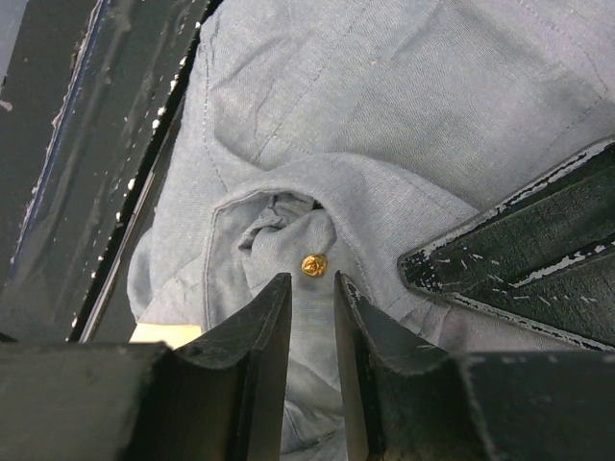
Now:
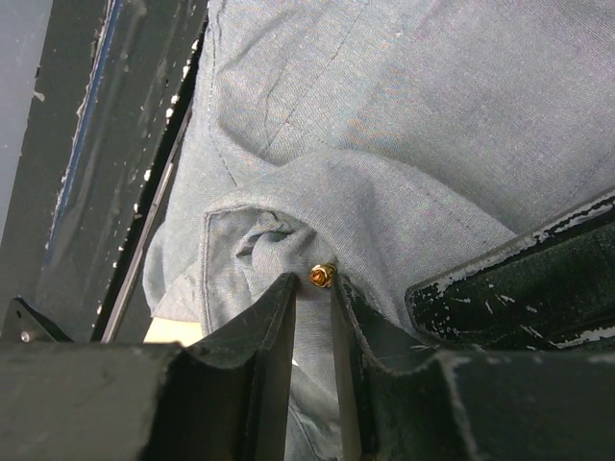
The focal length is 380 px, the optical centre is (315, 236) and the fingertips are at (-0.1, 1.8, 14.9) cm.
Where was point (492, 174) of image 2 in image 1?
[454, 178]
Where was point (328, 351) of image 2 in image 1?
[321, 335]
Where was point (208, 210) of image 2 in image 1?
[216, 206]
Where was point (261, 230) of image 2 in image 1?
[263, 223]
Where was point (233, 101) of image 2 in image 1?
[226, 115]
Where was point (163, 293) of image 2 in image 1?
[151, 298]
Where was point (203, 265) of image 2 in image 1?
[206, 258]
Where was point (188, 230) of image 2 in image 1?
[178, 235]
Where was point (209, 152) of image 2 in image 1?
[203, 161]
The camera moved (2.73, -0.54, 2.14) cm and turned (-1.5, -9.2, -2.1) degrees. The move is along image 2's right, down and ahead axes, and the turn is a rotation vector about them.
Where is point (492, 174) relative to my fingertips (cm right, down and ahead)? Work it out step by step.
Same point in image 1: (454, 178)
Lens distortion: small
Corrected for the turn = (454, 178) rotated by (1.5, 9.2, 2.1) degrees = (531, 170)
Shift in x = 531 - 492 = 39 px
Pixels from centre = 531 - 315 = 216 px
Depth = (focal length * move right - pixels from centre * move ahead) / shift = (380 * 2.73 - 216 * 2.14) / 39 = (1037.4 - 462.24) / 39 = 575.16 / 39 = 14.7 cm
Right of the camera = (x - centre x) * depth / focal length = (492 - 315) * 14.7 / 380 = 6.8 cm
Down from the camera = (y - centre y) * depth / focal length = (174 - 236) * 14.7 / 380 = -2.4 cm
Offset = (right, down, depth) - fingertips = (6.8, -2.4, 14.7) - (-0.1, 1.8, 14.9) = (6.9, -4.2, -0.2) cm
Between the fingers? no
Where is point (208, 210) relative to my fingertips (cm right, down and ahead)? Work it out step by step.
Same point in image 1: (216, 206)
Lens distortion: small
Corrected for the turn = (216, 206) rotated by (1.5, 9.2, 2.1) degrees = (280, 195)
Shift in x = 280 - 208 = 72 px
Pixels from centre = 280 - 315 = -35 px
Depth = (focal length * move right - pixels from centre * move ahead) / shift = (380 * 2.73 - (-35) * 2.14) / 72 = (1037.4 - (-74.9)) / 72 = 1112.3 / 72 = 15.4 cm
Right of the camera = (x - centre x) * depth / focal length = (208 - 315) * 15.4 / 380 = -4.3 cm
Down from the camera = (y - centre y) * depth / focal length = (210 - 236) * 15.4 / 380 = -1.1 cm
Offset = (right, down, depth) - fingertips = (-4.3, -1.1, 15.4) - (-0.1, 1.8, 14.9) = (-4.2, -2.9, 0.5) cm
Between the fingers? no
